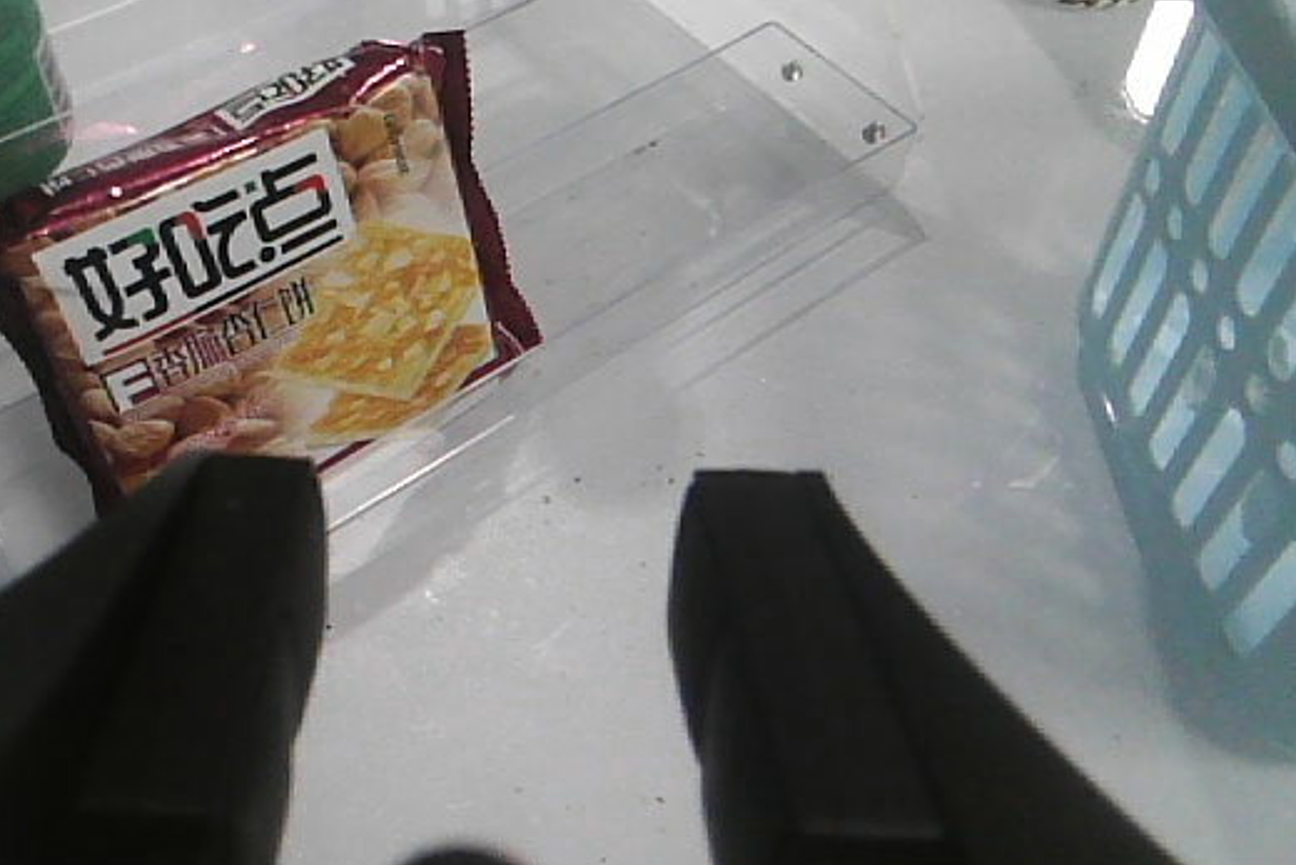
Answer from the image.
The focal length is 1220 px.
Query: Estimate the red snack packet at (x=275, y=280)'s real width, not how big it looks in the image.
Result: My estimate is 13.3 cm.
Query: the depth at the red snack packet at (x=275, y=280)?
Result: I'd estimate 32.8 cm.
